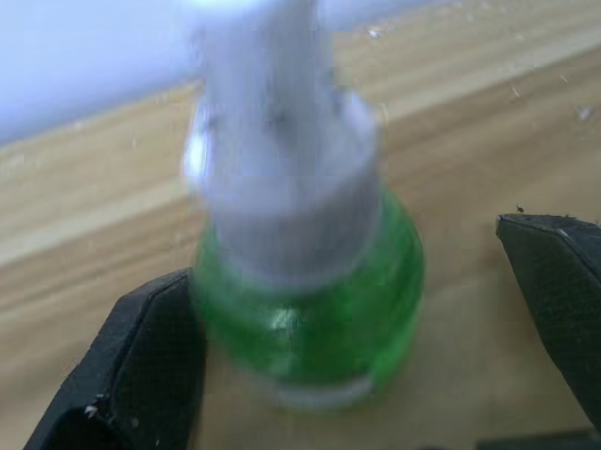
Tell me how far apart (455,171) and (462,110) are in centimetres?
2.7

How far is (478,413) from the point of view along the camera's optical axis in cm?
8.4

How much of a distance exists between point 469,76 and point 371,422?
11.9cm

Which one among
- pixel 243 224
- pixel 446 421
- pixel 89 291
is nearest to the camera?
pixel 243 224

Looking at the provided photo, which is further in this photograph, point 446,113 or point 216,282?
point 446,113

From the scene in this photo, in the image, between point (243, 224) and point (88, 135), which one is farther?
point (88, 135)

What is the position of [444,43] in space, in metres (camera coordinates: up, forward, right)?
(0.068, 0.165, 0.054)

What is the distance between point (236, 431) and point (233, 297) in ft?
0.114

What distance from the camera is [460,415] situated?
84 mm

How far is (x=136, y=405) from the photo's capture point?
67 millimetres

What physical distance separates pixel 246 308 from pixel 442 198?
7.0 cm

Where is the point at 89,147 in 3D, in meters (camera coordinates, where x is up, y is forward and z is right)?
(0.027, 0.154, -0.072)

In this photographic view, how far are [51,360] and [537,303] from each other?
108 millimetres

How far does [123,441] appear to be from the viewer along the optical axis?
64 mm

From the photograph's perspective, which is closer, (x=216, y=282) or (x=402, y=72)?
(x=216, y=282)

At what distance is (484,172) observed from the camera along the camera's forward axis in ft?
0.410

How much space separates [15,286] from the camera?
121mm

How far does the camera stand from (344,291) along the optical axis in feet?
0.224

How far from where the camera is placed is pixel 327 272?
6.5cm

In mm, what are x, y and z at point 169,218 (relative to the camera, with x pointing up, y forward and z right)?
(2, 130, -38)

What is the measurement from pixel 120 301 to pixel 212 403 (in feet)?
0.091

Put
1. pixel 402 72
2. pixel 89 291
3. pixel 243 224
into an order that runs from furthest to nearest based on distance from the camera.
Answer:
1. pixel 402 72
2. pixel 89 291
3. pixel 243 224

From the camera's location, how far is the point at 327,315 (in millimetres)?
69
